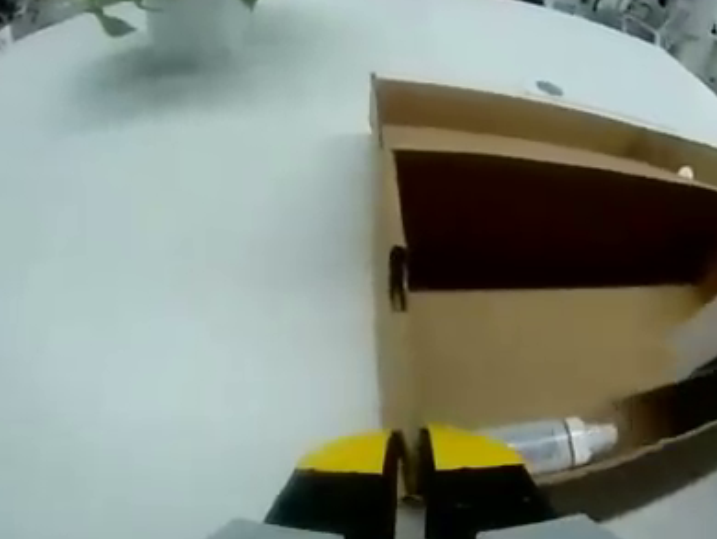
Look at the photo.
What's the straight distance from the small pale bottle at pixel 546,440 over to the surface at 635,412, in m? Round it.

0.08 m

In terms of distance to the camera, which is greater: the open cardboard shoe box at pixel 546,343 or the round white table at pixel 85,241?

the round white table

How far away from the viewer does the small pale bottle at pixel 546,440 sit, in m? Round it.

0.16 m

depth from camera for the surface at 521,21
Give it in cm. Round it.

64 cm

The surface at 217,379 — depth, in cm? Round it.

20 cm

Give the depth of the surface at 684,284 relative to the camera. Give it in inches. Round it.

10 in

